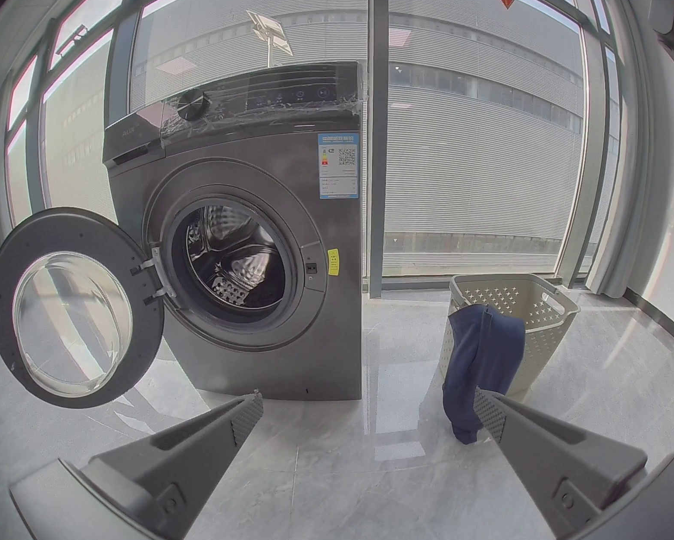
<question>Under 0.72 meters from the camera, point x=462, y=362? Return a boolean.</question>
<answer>True</answer>
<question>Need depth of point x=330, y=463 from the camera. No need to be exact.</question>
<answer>0.47 meters</answer>
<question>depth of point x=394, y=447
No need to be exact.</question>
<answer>0.49 meters</answer>
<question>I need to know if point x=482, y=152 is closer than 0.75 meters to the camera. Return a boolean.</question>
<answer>False</answer>
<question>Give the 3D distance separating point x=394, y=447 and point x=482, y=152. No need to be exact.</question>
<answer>1.39 meters</answer>
